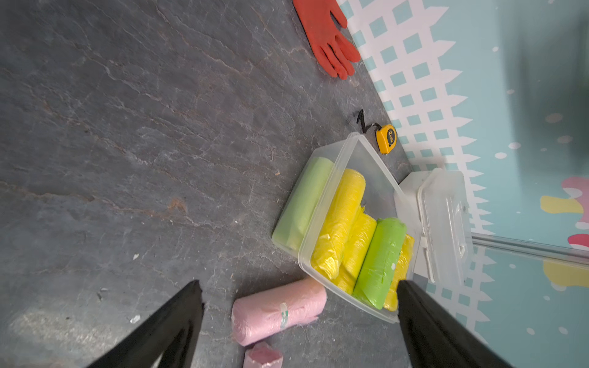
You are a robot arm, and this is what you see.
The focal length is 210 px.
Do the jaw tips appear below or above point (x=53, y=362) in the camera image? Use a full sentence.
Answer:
The jaw tips appear above point (x=53, y=362) in the camera image.
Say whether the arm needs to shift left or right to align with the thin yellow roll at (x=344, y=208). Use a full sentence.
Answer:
To bring the tool in line with the thin yellow roll at (x=344, y=208), nudge it right.
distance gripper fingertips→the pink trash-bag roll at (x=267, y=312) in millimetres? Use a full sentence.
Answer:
Distance from the claw tips to the pink trash-bag roll at (x=267, y=312) is estimated at 193 mm.
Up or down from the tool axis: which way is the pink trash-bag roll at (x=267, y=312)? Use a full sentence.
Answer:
In gripper coordinates, pointing straight at the pink trash-bag roll at (x=267, y=312) requires the gripper to move down.
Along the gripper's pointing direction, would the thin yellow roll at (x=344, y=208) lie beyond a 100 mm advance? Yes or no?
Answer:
yes
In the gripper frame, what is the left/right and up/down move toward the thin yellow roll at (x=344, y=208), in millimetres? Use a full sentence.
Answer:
To center the thin yellow roll at (x=344, y=208) on the tool axis, the gripper moves 63 mm to the right and 70 mm down.
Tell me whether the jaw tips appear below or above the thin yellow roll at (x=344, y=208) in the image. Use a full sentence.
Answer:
The jaw tips appear below the thin yellow roll at (x=344, y=208) in the image.
